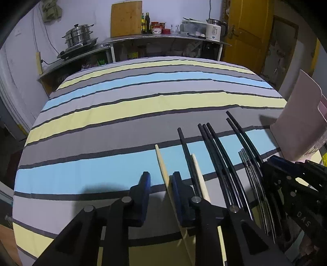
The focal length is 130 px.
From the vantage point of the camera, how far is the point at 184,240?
90mm

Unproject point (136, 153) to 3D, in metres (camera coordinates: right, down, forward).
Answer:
(-0.030, 0.012, 0.143)

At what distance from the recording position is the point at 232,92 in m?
0.235

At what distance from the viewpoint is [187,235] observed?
0.305 ft

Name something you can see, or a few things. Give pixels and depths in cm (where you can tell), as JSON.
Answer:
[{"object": "steamer pot", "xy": [79, 34]}, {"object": "yellow door", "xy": [247, 32]}, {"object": "steel counter", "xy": [150, 35]}, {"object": "striped cloth", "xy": [123, 106], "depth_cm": 19.3}, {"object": "kettle", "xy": [214, 30]}]

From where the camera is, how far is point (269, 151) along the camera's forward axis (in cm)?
14.5

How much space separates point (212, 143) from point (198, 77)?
0.637 ft

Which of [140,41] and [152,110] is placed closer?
[152,110]

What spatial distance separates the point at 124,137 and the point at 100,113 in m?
0.072

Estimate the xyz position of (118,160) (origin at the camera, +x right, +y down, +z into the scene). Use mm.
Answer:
(-50, 20, 138)

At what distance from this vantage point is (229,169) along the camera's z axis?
131mm

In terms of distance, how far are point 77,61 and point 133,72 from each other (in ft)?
3.268

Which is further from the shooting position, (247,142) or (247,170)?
(247,142)

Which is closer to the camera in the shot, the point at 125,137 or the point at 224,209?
the point at 224,209

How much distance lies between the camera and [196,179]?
12.5cm

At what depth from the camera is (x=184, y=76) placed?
0.261m

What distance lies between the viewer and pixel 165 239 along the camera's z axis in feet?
0.299

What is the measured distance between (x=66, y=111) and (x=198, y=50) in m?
1.522
